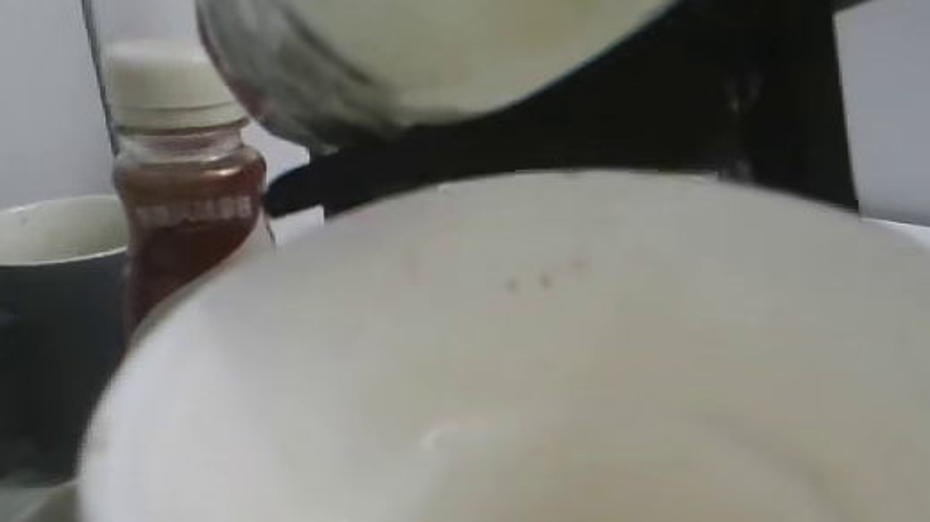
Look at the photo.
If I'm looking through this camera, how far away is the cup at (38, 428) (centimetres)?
31.1 centimetres
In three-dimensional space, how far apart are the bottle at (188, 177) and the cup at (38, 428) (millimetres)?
149 millimetres
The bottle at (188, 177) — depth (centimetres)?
21.6 centimetres
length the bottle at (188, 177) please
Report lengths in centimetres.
5.6 centimetres
